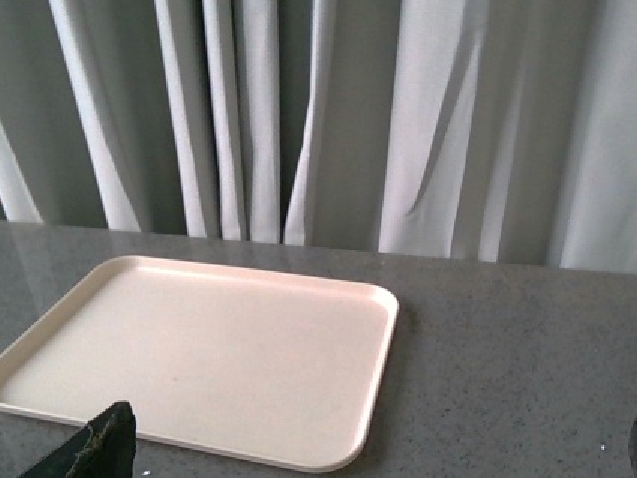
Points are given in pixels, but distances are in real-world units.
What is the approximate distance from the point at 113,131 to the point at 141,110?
0.04 m

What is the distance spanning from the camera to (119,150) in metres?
0.66

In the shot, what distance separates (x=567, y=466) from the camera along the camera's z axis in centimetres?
38.8

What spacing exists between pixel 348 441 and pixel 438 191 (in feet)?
0.91

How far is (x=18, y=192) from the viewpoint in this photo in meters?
0.72

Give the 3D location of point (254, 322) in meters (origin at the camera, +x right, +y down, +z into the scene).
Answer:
(-0.059, 0.077, 0.543)

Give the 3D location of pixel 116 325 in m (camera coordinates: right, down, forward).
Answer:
(-0.184, 0.080, 0.543)

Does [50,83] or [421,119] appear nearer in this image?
[421,119]

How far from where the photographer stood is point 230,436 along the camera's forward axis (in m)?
0.42

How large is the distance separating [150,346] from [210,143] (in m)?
0.24

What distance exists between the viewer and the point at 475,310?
21.95 inches

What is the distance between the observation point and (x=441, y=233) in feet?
2.03

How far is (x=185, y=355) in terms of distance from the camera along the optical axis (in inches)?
19.78

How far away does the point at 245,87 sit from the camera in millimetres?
599

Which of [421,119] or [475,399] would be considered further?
[421,119]

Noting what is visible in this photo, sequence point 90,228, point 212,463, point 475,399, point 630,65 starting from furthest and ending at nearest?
1. point 90,228
2. point 630,65
3. point 475,399
4. point 212,463

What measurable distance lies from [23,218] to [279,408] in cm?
47.6

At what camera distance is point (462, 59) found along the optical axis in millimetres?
508

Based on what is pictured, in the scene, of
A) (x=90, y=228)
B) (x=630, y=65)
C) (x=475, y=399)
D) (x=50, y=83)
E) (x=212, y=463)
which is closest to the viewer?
(x=212, y=463)

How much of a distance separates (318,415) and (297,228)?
0.27 m

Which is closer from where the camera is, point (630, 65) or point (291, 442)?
point (291, 442)

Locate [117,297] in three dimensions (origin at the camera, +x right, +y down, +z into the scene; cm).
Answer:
(-19.6, 5.8, 58.4)

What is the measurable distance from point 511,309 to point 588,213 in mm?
124
